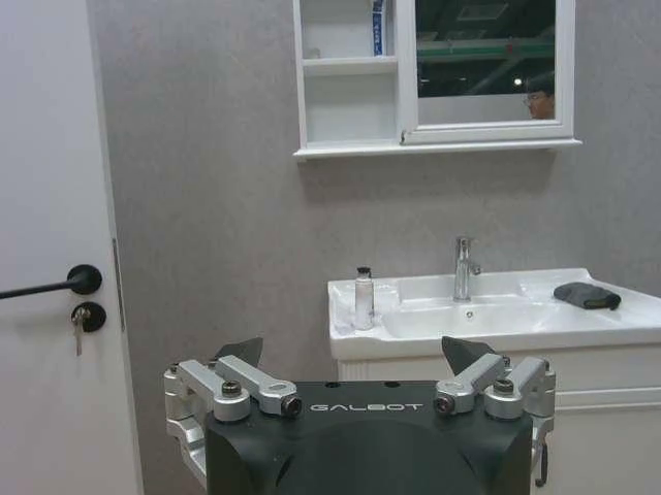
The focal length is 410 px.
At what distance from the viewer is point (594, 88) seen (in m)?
1.19

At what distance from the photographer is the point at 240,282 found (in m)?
1.23

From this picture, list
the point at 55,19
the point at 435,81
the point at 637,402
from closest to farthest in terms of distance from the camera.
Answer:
the point at 55,19 → the point at 637,402 → the point at 435,81

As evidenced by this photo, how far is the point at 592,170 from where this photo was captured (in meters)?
1.22

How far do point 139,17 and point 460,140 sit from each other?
0.97 meters

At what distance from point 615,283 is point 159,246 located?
1.41 meters

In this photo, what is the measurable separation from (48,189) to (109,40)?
2.384ft

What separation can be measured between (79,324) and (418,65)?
1.00 meters

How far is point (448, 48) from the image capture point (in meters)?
1.09

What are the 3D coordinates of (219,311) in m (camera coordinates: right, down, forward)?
(-0.352, 0.183, 1.235)

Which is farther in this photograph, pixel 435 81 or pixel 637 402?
pixel 435 81

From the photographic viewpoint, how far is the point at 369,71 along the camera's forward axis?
3.760 feet

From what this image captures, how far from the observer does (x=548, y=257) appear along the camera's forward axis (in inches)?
49.08

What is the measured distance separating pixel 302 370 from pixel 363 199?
0.56 m

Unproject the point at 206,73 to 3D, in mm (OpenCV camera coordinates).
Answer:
(-372, -517, 1159)

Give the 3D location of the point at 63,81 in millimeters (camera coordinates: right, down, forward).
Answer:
(-431, -271, 633)

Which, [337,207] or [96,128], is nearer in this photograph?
[96,128]

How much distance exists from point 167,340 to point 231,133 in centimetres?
66.0

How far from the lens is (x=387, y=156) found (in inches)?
47.27

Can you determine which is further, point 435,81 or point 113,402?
point 435,81

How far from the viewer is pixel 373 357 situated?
0.79 meters

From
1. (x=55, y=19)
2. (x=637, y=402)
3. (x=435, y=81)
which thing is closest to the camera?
(x=55, y=19)

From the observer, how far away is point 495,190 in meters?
1.22
